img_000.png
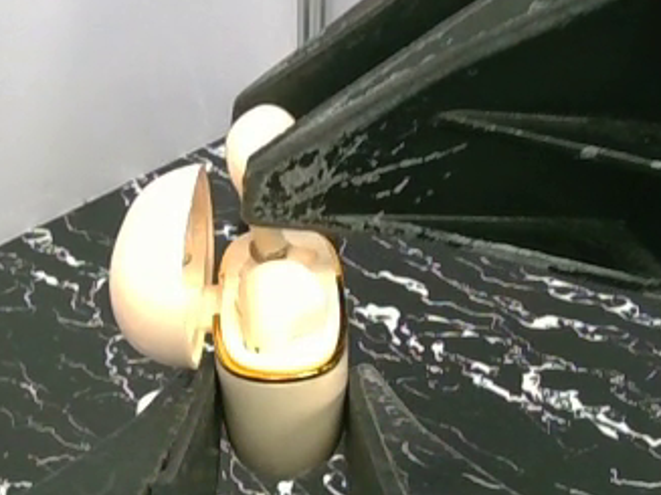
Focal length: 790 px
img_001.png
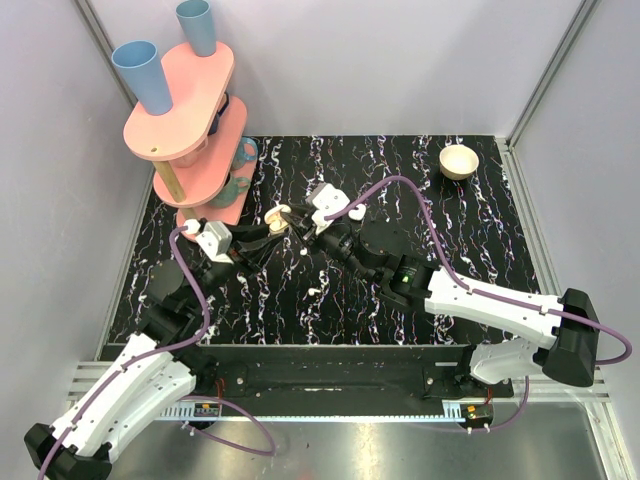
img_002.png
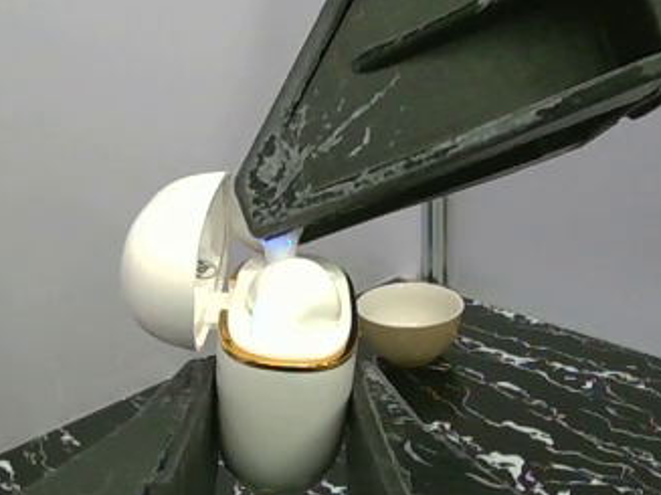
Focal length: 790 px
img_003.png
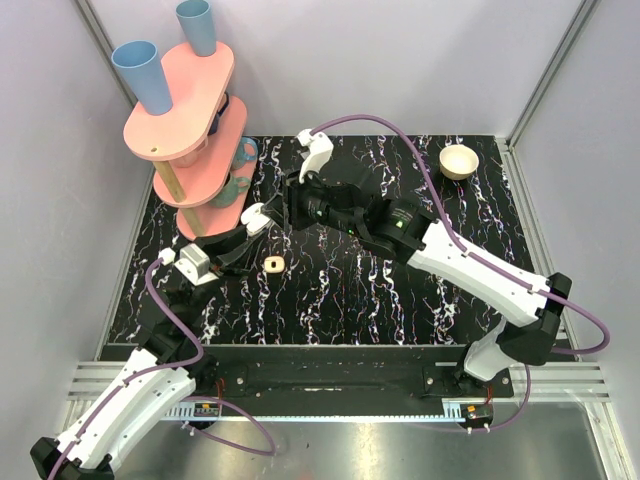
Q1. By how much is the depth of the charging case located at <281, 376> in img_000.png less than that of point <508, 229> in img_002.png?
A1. 89.6cm.

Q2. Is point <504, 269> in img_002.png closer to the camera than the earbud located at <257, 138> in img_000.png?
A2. No.

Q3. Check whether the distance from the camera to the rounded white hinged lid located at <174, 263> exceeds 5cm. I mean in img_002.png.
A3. Yes.

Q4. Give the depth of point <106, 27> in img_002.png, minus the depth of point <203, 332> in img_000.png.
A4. 58.2cm.

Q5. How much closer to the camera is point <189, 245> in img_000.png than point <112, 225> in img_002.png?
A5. 63.5cm.

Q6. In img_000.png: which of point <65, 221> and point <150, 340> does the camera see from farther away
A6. Point <65, 221>.

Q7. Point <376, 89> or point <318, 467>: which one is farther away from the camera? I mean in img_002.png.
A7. Point <376, 89>.

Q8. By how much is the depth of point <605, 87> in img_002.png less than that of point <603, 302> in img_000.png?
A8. 57.8cm.

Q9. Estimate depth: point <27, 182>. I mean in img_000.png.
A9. 77.0cm.

